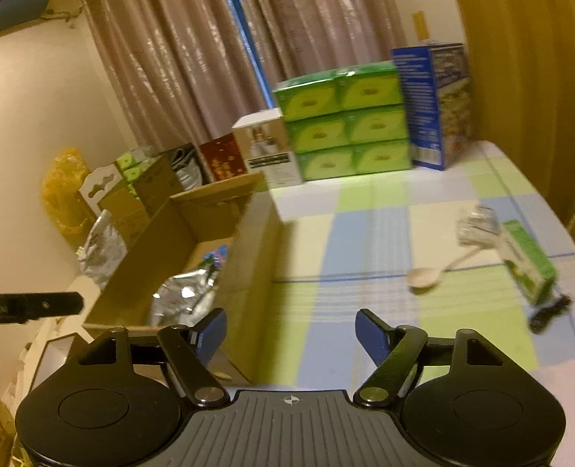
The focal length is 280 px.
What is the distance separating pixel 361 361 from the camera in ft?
0.940

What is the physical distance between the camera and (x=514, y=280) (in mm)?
285

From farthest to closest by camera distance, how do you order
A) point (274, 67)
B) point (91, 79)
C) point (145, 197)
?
point (91, 79) → point (274, 67) → point (145, 197)

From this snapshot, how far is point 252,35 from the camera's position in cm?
119.2

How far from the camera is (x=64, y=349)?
711mm

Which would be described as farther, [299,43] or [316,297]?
[299,43]

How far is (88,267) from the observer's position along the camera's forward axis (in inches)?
37.48

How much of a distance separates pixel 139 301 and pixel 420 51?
2.198 feet

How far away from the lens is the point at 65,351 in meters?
0.706

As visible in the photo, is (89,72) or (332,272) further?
(89,72)

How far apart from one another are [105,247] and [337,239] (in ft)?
3.378

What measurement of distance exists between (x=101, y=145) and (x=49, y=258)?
0.842m

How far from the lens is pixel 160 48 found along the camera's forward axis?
126.8 cm

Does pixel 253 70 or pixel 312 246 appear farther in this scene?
pixel 253 70

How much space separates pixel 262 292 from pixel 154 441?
352 millimetres

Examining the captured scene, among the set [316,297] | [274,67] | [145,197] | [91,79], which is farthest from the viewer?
[91,79]

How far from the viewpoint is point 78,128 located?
53.08 inches

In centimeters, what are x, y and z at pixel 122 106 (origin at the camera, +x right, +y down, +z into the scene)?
(-113.4, -88.8, 154.6)

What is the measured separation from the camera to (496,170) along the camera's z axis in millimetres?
481

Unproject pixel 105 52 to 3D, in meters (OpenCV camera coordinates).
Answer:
(-1.238, -1.255, 1.304)

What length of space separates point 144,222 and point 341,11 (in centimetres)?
138.5

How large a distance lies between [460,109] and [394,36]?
0.947 metres

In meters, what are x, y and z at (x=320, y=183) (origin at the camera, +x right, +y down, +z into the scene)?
(0.077, -0.119, 0.653)
